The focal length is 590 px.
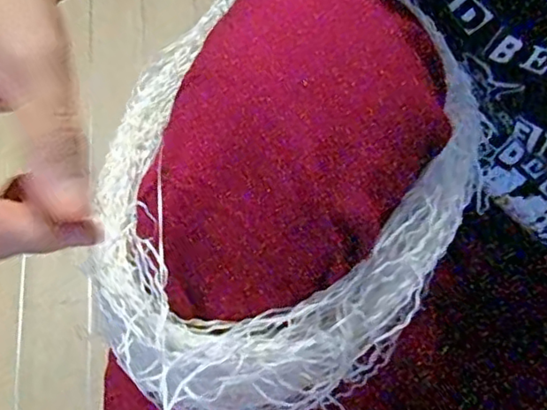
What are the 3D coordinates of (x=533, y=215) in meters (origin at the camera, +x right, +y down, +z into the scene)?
(0.159, 0.006, 0.381)

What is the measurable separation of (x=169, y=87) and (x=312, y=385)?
0.159m

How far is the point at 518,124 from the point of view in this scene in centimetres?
31.0

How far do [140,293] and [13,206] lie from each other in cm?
7.6

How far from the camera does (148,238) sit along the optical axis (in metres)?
0.243

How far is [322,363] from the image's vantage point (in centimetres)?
24.5

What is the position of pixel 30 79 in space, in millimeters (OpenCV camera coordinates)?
(-75, -39, 176)

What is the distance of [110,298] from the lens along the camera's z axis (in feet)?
0.818

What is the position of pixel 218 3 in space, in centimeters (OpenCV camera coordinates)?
(-2.9, -10.5, 30.4)

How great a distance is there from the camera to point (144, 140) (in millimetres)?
295

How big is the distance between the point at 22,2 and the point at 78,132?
1.88 inches

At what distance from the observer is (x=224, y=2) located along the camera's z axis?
0.997 feet

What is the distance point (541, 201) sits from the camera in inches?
14.69

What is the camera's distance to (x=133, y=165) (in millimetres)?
287

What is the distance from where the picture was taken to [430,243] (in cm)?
26.1

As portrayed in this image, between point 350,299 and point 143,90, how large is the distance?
0.151 meters
